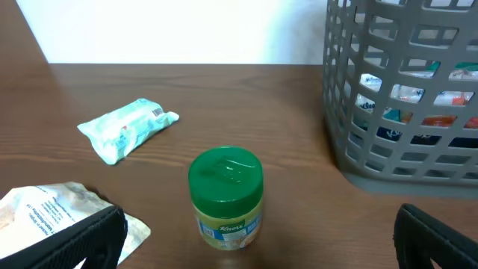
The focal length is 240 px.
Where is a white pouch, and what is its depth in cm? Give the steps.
Position in the image: (118, 131)
Opposite edges: (93, 147), (155, 103)
Size in the image = √((155 − 93)² + (147 − 103)²) = 76 px
Physical size ≈ 10.9 cm
Depth = focal length × physical size / size in the image = 240 × 10.9 / 76 = 34.4 cm
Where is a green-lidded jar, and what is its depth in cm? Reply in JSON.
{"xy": [226, 186], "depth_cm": 20.0}
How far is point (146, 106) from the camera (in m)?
0.377
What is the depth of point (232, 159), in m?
0.221
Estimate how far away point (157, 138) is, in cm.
38.5
